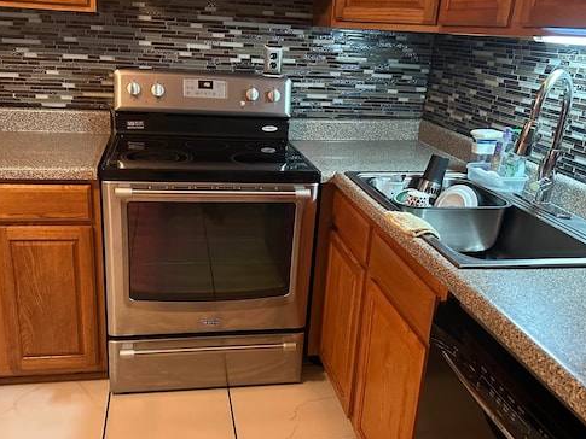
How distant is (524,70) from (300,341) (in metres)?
1.23

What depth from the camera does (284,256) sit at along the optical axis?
2.01 meters

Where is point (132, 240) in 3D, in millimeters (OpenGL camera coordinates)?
(-532, -70, -1867)

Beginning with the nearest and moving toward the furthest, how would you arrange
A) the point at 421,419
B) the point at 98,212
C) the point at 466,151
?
the point at 421,419 < the point at 98,212 < the point at 466,151

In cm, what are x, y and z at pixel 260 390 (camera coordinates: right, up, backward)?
(-12, -65, -215)

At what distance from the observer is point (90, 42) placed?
2.22m

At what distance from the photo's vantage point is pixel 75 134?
2.28m

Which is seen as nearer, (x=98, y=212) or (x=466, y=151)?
(x=98, y=212)

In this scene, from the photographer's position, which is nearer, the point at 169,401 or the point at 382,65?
the point at 169,401

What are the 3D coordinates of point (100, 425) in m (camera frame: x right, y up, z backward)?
(-0.65, -0.70, -1.90)

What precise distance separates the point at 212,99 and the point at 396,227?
3.21 feet

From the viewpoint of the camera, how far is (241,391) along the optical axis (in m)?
2.13

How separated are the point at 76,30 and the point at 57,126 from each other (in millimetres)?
382

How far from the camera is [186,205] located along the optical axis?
186 cm

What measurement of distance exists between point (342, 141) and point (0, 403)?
5.60 feet

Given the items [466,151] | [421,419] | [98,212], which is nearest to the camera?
[421,419]

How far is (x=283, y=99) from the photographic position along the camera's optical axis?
2186mm

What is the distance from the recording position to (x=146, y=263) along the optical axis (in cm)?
191

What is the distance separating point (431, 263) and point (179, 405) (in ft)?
3.88

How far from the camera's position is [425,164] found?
219 cm

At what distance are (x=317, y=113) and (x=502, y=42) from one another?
80cm

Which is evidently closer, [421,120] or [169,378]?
[169,378]

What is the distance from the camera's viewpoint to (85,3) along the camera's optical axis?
6.21 feet
